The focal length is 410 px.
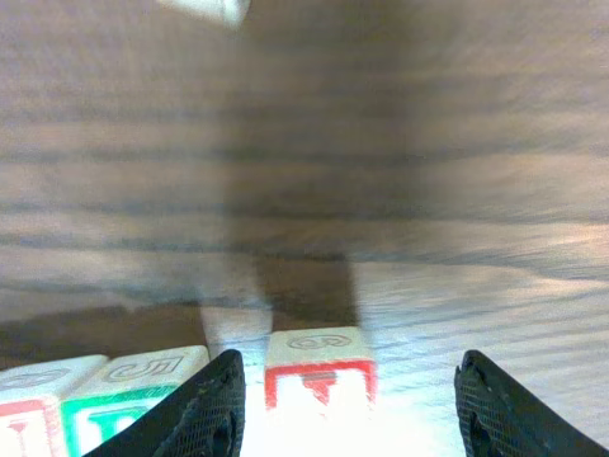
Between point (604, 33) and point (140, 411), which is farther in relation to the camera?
point (604, 33)

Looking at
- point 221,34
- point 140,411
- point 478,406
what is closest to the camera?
point 478,406

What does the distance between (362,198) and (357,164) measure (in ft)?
0.035

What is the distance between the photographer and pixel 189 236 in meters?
0.128

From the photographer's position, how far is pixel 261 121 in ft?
0.413

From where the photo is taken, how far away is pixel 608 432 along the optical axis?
0.434 feet

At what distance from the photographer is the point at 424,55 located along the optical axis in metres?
0.125

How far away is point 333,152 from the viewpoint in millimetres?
126

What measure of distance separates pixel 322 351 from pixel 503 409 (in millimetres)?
52

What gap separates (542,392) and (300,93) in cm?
12.7

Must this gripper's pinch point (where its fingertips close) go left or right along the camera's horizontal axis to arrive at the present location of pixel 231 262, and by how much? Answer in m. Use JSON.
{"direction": "left", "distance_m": 0.031}

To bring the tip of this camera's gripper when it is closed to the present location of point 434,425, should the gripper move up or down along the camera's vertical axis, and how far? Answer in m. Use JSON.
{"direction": "down", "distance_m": 0.031}

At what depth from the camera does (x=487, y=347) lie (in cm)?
13.0

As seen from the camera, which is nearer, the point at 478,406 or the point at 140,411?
the point at 478,406

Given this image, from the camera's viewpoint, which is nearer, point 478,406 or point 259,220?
point 478,406

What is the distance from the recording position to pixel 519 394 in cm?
6.8

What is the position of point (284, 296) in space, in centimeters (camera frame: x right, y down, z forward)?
(-0.6, 2.1, 12.9)

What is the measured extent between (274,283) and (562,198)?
98 mm

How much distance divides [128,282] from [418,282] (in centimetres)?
8.8

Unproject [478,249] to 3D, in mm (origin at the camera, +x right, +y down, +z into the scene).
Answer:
(56, 7, 128)

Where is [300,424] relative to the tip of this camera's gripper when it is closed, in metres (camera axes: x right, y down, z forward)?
(-0.010, 0.014, 0.006)

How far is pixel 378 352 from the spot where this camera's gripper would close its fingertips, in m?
0.038

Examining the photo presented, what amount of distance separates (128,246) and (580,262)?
14.4 cm

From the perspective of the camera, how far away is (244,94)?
12.5 cm

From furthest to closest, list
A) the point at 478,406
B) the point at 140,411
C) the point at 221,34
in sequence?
the point at 221,34 > the point at 140,411 > the point at 478,406

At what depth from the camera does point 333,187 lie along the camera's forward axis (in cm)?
12.7

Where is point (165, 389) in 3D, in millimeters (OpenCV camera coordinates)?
(-33, 38, 102)
